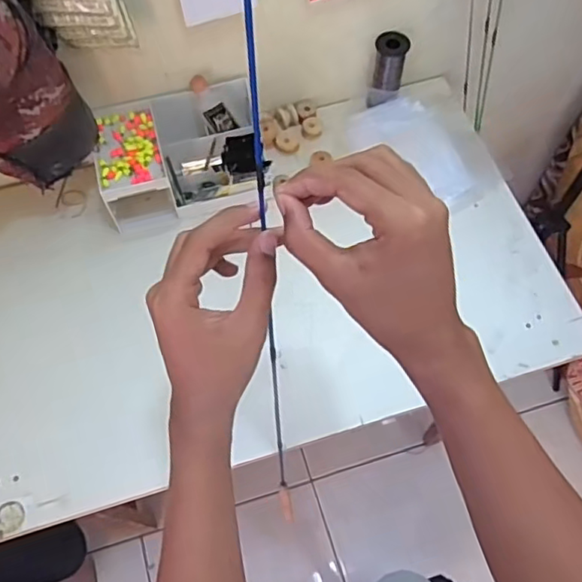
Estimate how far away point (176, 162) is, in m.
0.800
